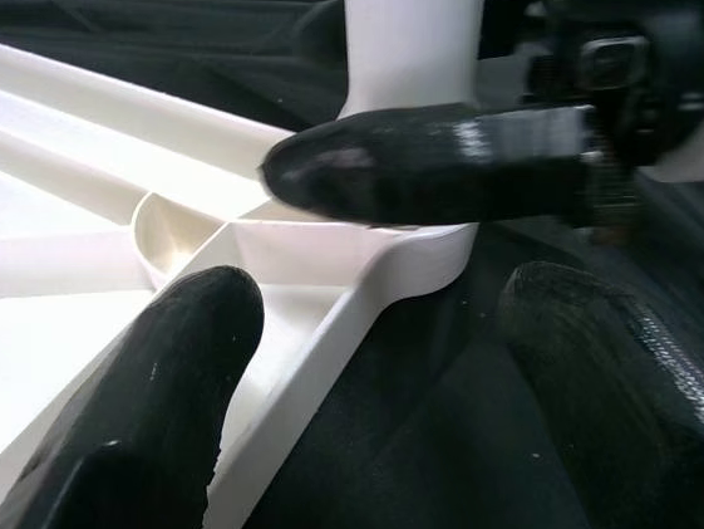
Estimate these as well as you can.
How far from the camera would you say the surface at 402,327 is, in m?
About 0.163 meters.
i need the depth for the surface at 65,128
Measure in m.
Roughly 0.206 meters from the viewpoint.
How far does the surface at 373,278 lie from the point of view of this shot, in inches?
Approximately 5.9 inches.
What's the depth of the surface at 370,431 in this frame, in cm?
14.0 centimeters or so.
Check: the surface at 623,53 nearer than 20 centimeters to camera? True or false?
True.
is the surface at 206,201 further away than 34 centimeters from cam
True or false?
False.
